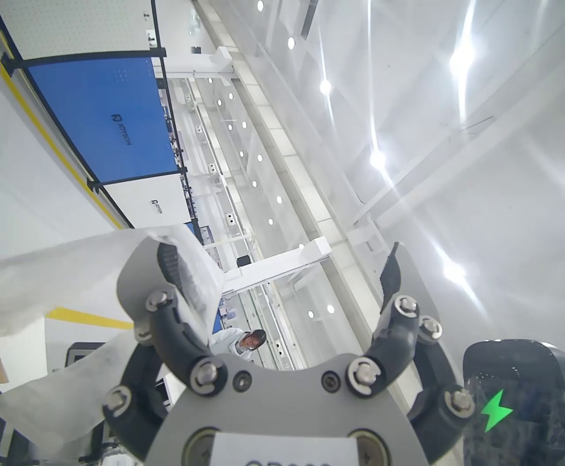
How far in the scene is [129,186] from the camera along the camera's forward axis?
260.7 centimetres

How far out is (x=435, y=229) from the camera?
163.24 inches

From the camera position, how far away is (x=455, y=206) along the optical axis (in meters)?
3.80

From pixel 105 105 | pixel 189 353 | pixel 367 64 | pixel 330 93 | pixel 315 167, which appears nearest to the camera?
pixel 189 353

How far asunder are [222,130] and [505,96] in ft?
26.24

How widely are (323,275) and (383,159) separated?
3.38m

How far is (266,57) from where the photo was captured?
642.2 cm

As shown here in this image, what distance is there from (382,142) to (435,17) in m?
2.27

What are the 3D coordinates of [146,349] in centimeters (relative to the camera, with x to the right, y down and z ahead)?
(-5.5, 4.5, 7.8)

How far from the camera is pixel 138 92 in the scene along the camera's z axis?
70.72 inches

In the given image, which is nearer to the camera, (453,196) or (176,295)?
(176,295)

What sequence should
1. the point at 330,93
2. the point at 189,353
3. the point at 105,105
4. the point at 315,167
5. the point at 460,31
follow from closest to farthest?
the point at 189,353, the point at 105,105, the point at 460,31, the point at 330,93, the point at 315,167

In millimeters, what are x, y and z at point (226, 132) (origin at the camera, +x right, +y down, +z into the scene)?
(-2399, -3875, 8016)

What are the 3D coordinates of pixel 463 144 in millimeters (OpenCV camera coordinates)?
(3052, -1541, 3514)

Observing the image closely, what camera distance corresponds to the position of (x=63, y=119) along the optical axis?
1.71m

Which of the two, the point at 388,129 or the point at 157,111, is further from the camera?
the point at 388,129

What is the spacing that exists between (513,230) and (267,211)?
641.6cm

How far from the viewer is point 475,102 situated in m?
3.20

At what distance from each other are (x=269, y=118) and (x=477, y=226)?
6213 millimetres

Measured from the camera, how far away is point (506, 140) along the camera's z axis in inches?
118.02

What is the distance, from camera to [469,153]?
3.44 m

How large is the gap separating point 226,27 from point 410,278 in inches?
416.94
